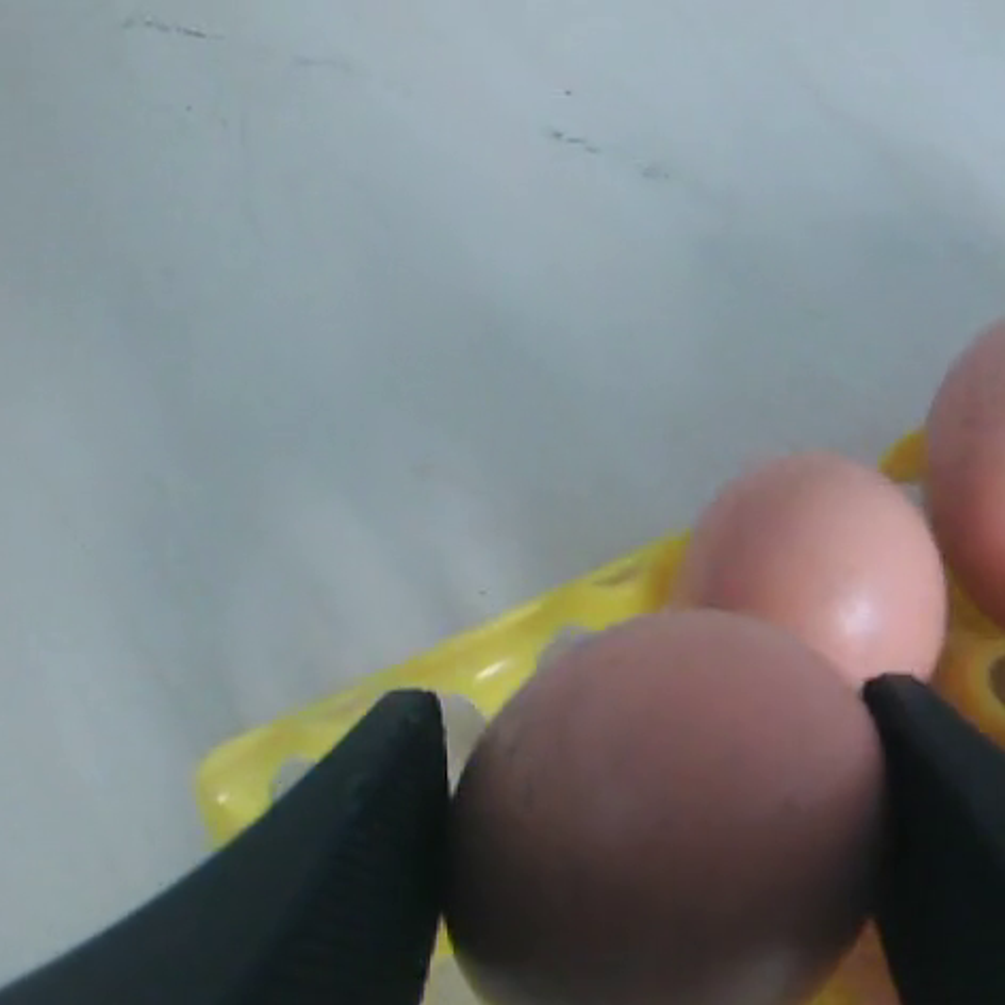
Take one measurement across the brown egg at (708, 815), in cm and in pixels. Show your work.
Physical size ≈ 4.1 cm
Edge pixels: (452, 815), (878, 815)
Apparent size = 878 - 452 = 426 px
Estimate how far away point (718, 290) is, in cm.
26.6
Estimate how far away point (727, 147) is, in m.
0.291
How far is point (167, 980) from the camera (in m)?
0.066
